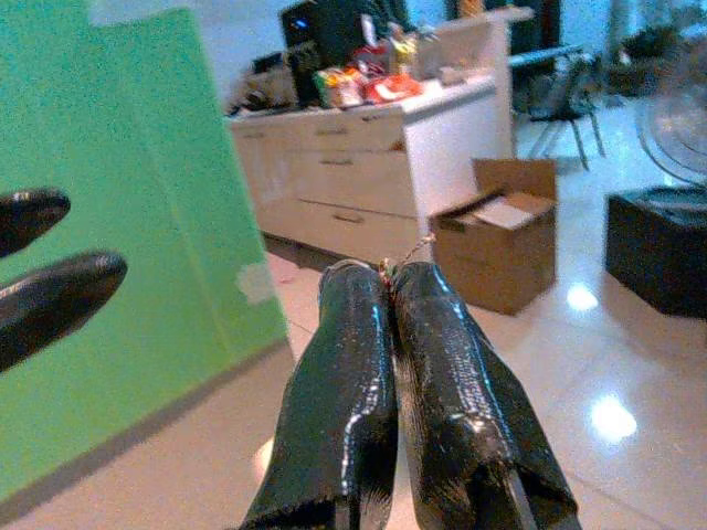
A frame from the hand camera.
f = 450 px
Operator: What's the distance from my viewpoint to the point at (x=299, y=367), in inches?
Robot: 2.6 in
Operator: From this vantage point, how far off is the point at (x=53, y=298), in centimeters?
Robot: 15.5 cm
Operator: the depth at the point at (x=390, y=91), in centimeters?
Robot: 137.9 cm
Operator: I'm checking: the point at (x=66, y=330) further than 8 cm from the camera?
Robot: yes
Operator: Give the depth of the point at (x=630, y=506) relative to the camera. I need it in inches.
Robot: 31.0 in
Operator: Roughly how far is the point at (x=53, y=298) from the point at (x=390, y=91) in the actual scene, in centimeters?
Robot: 135.7 cm
